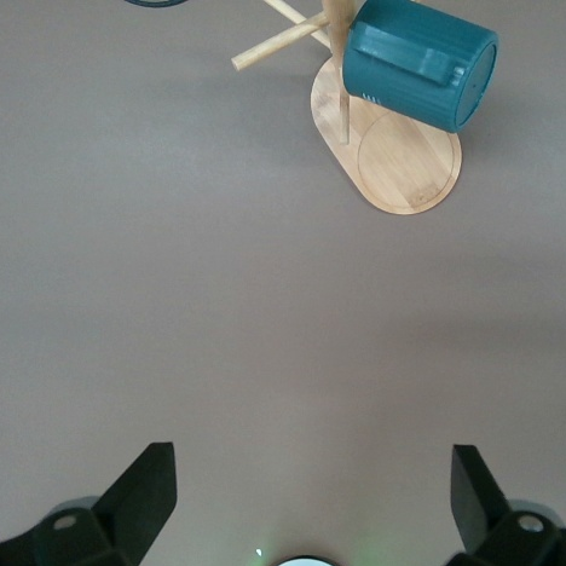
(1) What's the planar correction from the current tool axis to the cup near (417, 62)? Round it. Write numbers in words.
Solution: Right by six centimetres, then up by twenty-one centimetres
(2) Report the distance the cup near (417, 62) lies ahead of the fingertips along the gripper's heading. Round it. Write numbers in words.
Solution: Eighteen centimetres
